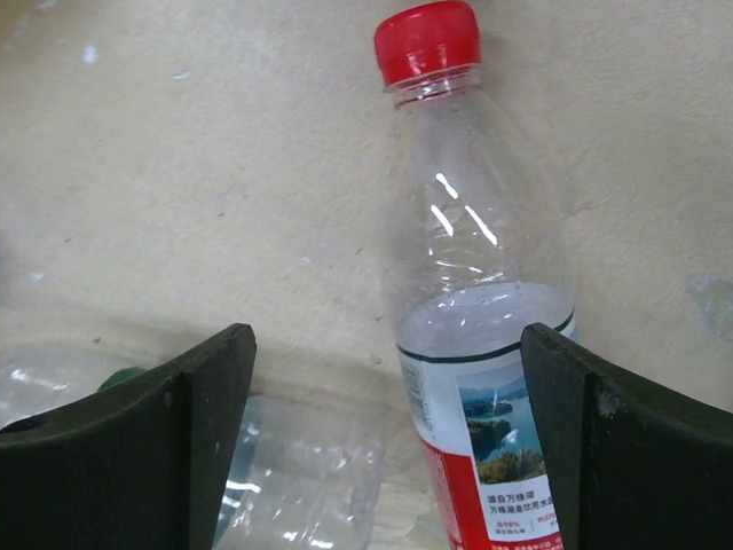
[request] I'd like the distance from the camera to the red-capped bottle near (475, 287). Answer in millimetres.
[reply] 151
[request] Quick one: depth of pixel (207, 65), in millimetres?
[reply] 192
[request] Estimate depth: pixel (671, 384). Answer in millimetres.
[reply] 205
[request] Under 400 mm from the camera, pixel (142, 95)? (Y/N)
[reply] Y
